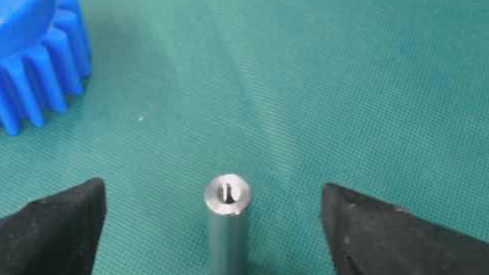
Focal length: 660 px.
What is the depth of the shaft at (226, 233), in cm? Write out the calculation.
Real size ≈ 1.1 cm
Edges: (207, 233), (248, 233)
Size in pixels = 248 - 207 = 41 px
Depth = focal length × real size / size in pixels = 660 × 1.1 / 41 = 17.7 cm
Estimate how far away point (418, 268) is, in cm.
10.4
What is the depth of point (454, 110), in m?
0.234
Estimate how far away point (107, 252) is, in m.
0.208
